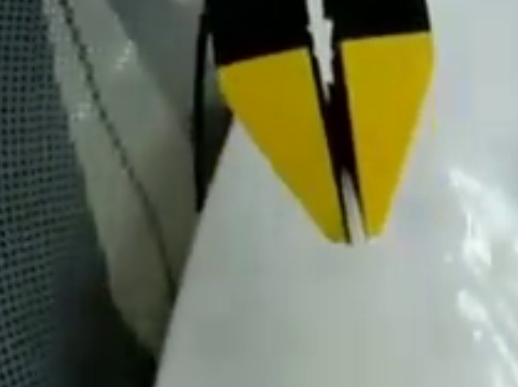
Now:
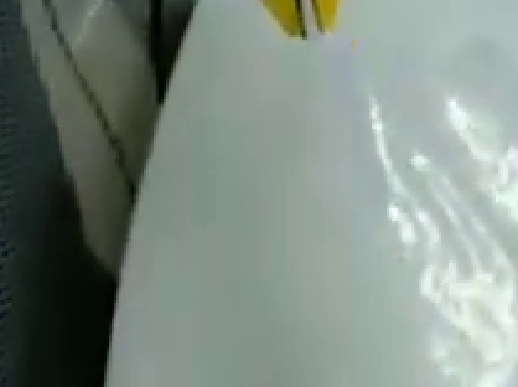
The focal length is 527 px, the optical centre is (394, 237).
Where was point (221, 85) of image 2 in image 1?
[266, 187]
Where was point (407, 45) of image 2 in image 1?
[461, 155]
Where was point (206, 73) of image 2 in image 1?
[251, 170]
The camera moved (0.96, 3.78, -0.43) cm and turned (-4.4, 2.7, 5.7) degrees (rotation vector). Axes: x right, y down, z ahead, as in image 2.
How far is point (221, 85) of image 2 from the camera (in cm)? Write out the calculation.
In image 1: (266, 187)
Lens distortion: too large to triangulate
Depth by eye: about 23.2 cm
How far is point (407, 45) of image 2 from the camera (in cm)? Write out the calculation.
In image 1: (461, 155)
Lens distortion: too large to triangulate
Depth by eye: about 27.2 cm
